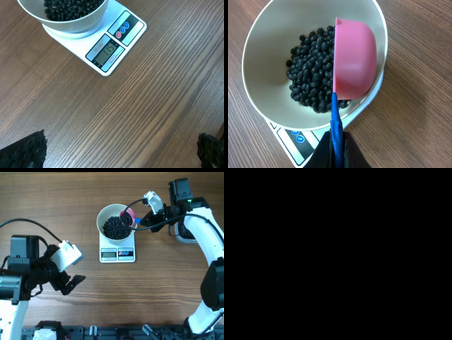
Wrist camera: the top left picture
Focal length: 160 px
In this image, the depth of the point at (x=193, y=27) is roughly 36.3 centimeters.
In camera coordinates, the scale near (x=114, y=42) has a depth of 34.3 centimeters.
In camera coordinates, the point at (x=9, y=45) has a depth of 37.2 centimeters.
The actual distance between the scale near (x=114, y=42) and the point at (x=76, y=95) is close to 13.5 centimeters.
